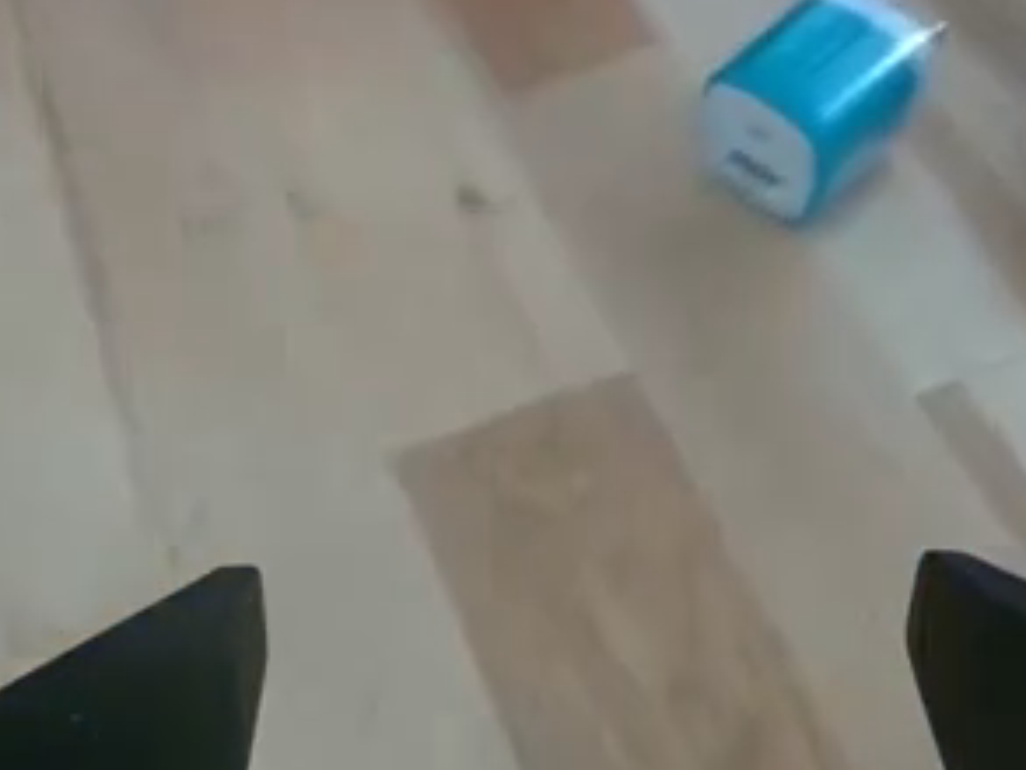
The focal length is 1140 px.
Query: If the light-blue adapter were knocked straight sideways toward the farther of the photo's left and right edges, which edge would it head for, left or right?
A. right B. left
Result: B
Query: Would turning the camera right swing it toward or away from the light-blue adapter?
A. away from B. toward
Result: B
